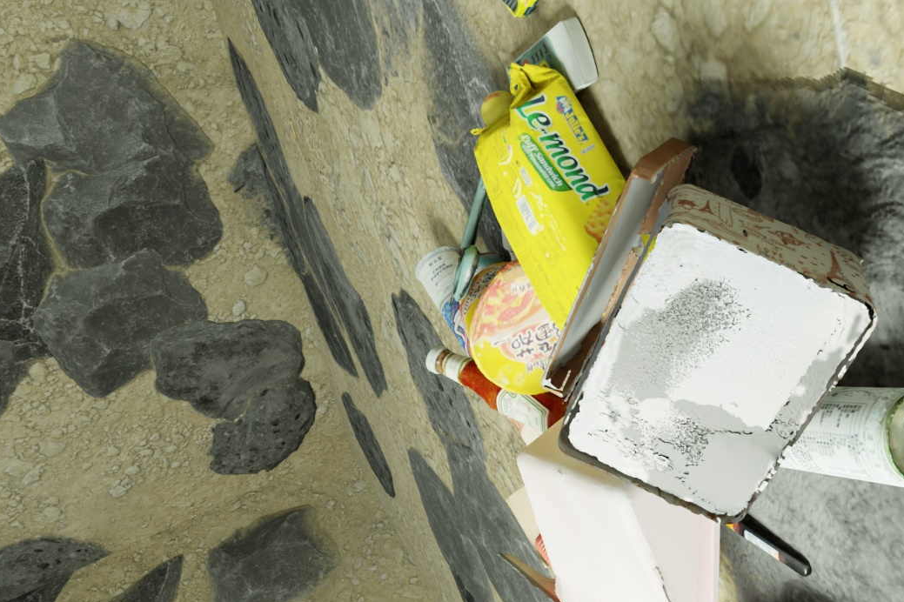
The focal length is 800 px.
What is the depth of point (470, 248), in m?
0.866
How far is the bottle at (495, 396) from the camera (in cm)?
91.4
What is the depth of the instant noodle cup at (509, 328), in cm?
85.9
